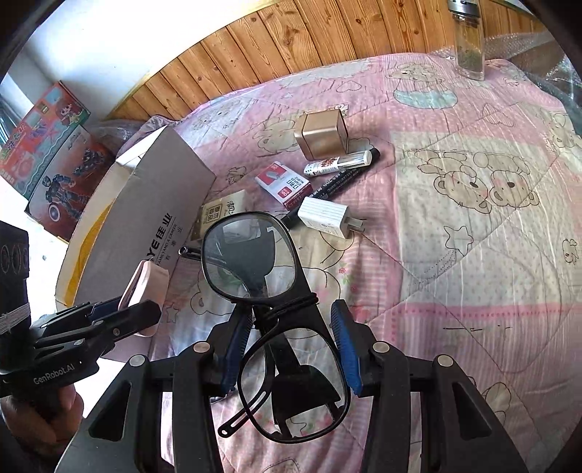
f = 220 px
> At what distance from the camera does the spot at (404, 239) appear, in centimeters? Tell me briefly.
The spot at (404, 239) lies at roughly 17.7 cm from the camera.
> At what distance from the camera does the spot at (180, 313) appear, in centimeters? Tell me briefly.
The spot at (180, 313) lies at roughly 23.8 cm from the camera.
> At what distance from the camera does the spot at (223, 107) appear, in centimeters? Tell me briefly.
The spot at (223, 107) lies at roughly 50.6 cm from the camera.
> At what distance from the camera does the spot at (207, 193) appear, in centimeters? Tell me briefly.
The spot at (207, 193) lies at roughly 32.6 cm from the camera.
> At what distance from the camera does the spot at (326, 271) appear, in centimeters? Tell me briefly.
The spot at (326, 271) lies at roughly 19.3 cm from the camera.
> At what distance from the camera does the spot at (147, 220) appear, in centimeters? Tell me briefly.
The spot at (147, 220) lies at roughly 23.4 cm from the camera.
